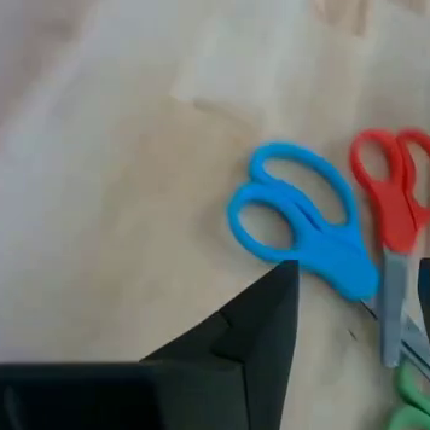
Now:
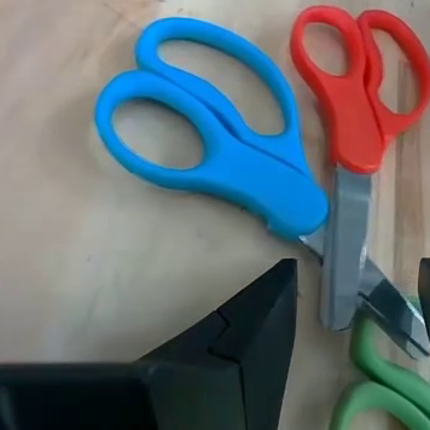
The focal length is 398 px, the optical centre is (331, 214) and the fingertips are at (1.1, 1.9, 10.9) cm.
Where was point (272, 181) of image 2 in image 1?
[341, 259]
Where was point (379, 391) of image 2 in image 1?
[414, 413]
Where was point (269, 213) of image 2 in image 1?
[338, 281]
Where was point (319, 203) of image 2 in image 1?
[372, 275]
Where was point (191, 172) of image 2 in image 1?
[287, 252]
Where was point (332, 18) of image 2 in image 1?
[379, 137]
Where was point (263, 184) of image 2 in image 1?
[335, 260]
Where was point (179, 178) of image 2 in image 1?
[279, 256]
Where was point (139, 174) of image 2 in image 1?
[254, 253]
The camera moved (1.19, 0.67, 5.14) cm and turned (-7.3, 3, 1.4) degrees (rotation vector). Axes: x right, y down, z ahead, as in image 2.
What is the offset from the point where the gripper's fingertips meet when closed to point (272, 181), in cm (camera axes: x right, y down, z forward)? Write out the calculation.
Same point in image 1: (341, 259)
Lens distortion: small
Without the rotation = (341, 259) rotated by (7.3, -3, -1.4) degrees = (321, 208)
Shift in x = 321 - 272 = 49 px
Pixels from centre = 321 - 331 = -10 px
Depth = (focal length · move right - pixels from centre · move ahead) / shift = (398 · 1.19 - (-10) · 5.14) / 49 = (473.62 - (-51.4)) / 49 = 525.02 / 49 = 10.7 cm
Right of the camera = (x - centre x) · depth / focal length = (272 - 331) · 10.7 / 398 = -1.6 cm
Down from the camera = (y - centre y) · depth / focal length = (181 - 214) · 10.7 / 398 = -0.9 cm
From the fingertips = (right, down, depth) - fingertips = (-1.6, -0.9, 10.7) - (1.1, 1.9, 10.9) = (-2.7, -2.8, -0.2) cm
Between the fingers? no
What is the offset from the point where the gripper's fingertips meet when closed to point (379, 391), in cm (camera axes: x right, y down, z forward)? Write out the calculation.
Same point in image 1: (414, 413)
Lens distortion: small
Without the rotation = (414, 413) rotated by (7.3, -3, -1.4) degrees = (393, 350)
Shift in y = 350 - 391 = -41 px
Pixels from centre = 350 - 214 = 136 px
Depth = (focal length · move down - pixels from centre · move ahead) / shift = (398 · 0.67 - 136 · 5.14) / (-41) = (266.66 - 699.04) / (-41) = -432.38 / (-41) = 10.5 cm
Right of the camera = (x - centre x) · depth / focal length = (379 - 331) · 10.5 / 398 = 1.3 cm
Down from the camera = (y - centre y) · depth / focal length = (391 - 214) · 10.5 / 398 = 4.7 cm
From the fingertips = (right, down, depth) - fingertips = (1.3, 4.7, 10.5) - (1.1, 1.9, 10.9) = (0.2, 2.8, -0.4) cm
Between the fingers? no
